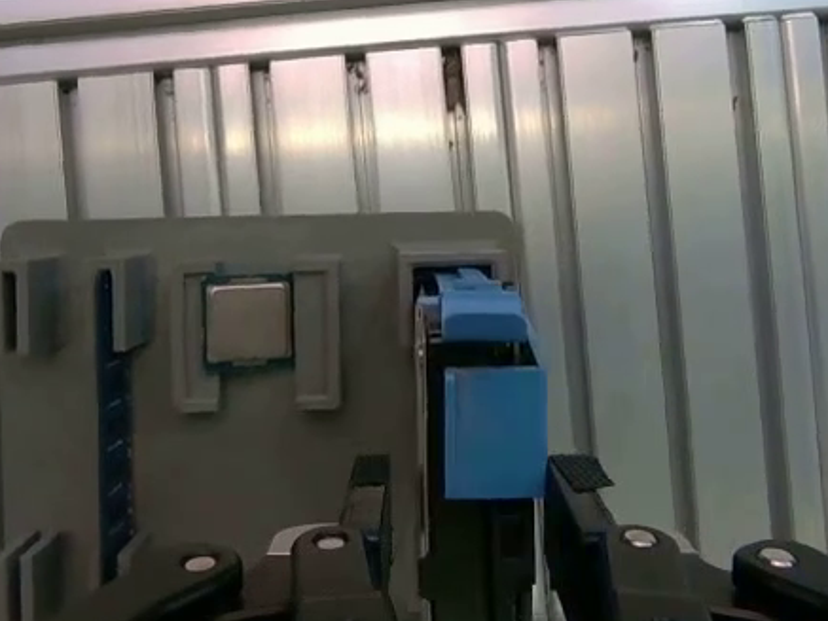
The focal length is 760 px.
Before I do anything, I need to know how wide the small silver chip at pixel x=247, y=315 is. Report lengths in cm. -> Approx. 3.2 centimeters.
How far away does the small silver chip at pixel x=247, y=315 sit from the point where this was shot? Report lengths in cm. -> Approx. 29.2 centimeters.
